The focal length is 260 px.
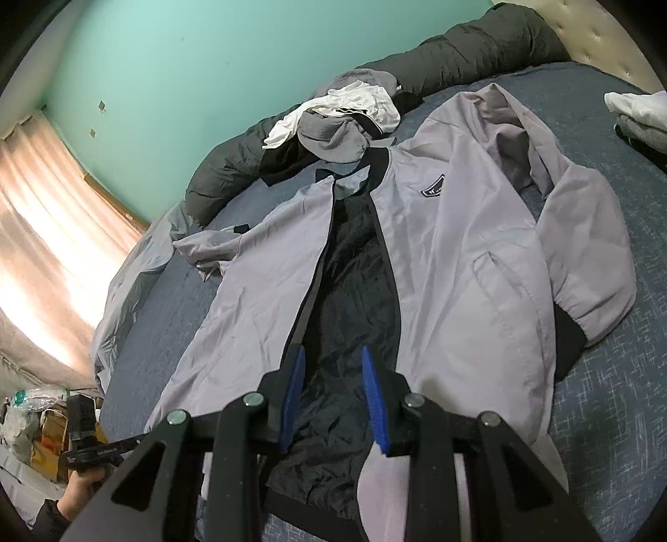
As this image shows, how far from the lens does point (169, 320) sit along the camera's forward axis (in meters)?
0.621

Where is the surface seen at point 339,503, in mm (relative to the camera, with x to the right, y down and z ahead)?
(5, 184, 163)

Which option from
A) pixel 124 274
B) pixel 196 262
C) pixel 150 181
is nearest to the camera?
pixel 196 262

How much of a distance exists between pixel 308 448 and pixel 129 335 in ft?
3.325

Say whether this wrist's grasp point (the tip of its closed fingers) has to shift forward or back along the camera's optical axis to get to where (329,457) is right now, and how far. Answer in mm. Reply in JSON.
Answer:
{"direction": "forward", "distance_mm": 67}

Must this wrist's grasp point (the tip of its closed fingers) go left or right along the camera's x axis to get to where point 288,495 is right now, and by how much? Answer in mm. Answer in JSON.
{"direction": "left", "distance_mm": 46}

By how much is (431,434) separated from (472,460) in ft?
0.061

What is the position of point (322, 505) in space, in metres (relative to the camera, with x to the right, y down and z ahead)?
(-0.010, 0.193, 0.169)

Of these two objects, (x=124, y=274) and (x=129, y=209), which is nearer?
(x=124, y=274)

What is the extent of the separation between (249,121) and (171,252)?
775 millimetres

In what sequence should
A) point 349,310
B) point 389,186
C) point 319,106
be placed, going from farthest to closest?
point 319,106, point 389,186, point 349,310

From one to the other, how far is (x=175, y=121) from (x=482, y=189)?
157.2cm

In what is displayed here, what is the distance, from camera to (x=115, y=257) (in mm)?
1345

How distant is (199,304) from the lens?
56.0 cm

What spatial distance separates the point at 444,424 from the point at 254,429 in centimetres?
5.7

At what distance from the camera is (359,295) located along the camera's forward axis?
30.4cm

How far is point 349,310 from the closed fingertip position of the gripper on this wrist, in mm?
170

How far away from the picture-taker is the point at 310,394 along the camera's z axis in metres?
0.253

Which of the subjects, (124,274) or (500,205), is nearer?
(500,205)

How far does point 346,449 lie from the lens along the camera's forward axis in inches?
7.65

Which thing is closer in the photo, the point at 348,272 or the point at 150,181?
the point at 348,272

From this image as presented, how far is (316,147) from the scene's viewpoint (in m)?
0.669

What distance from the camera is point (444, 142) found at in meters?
0.304

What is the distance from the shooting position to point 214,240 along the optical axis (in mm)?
496

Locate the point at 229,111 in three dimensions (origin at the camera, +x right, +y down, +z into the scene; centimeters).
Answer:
(-53.0, -90.6, 100.8)

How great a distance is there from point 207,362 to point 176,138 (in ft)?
4.727

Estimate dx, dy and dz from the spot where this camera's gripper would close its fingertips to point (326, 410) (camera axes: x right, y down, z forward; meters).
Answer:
(-0.008, 0.082, 0.102)
